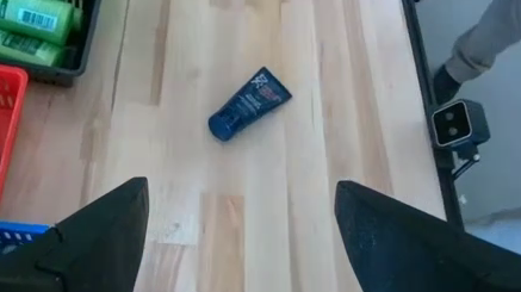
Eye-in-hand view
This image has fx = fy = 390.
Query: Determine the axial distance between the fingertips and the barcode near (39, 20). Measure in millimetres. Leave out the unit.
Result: 235
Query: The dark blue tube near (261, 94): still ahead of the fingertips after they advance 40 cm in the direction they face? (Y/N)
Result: N.
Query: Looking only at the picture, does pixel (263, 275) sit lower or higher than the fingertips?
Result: Lower.
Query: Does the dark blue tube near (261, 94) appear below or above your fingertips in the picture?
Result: Above.
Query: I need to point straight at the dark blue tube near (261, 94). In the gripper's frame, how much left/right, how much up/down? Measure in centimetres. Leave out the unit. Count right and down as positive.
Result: [+4, +5]
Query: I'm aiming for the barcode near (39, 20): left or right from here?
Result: left
